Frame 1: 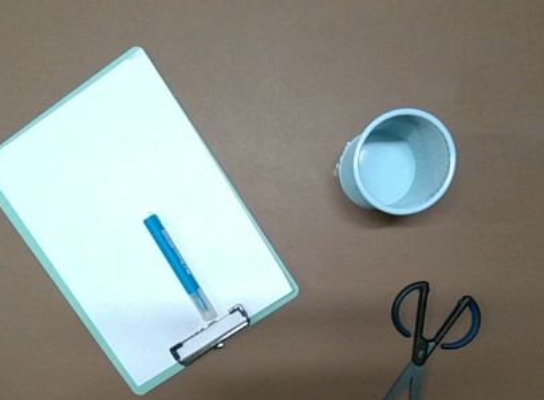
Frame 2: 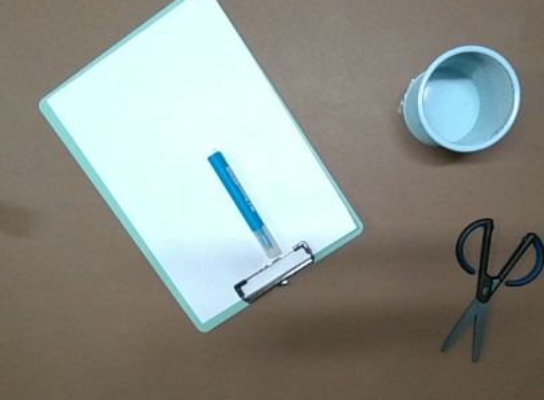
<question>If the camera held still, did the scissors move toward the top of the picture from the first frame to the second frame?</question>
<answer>Yes</answer>
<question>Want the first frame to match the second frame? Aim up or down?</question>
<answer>Down</answer>
